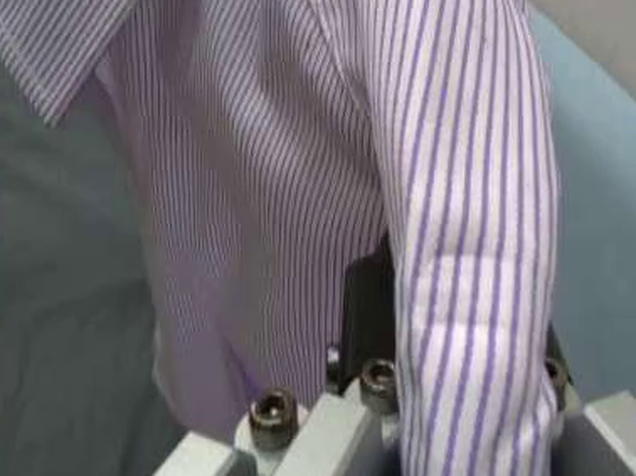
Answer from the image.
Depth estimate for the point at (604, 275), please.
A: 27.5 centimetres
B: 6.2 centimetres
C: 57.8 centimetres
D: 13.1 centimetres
C: 57.8 centimetres
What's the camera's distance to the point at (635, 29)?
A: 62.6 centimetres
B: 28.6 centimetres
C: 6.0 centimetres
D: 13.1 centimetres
A: 62.6 centimetres
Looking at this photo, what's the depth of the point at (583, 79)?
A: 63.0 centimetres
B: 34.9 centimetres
A: 63.0 centimetres
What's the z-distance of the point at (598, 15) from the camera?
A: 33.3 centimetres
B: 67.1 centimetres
B: 67.1 centimetres
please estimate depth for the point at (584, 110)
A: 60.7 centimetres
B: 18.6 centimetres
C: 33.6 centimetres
A: 60.7 centimetres
